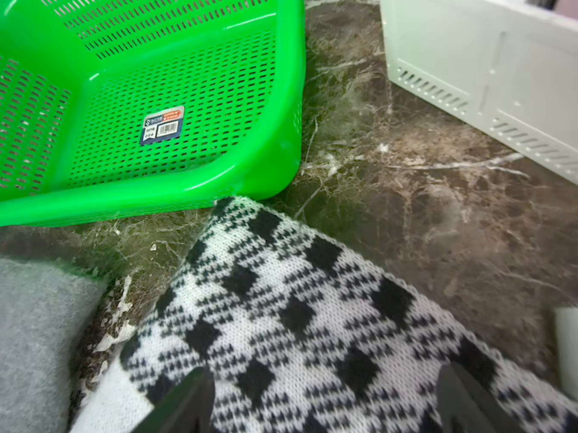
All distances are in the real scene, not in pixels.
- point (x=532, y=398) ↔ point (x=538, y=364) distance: 0.055 m.
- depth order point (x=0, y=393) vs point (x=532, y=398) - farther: Point (x=0, y=393).
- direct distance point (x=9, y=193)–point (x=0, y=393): 0.193 m.
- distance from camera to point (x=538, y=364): 0.146 m.
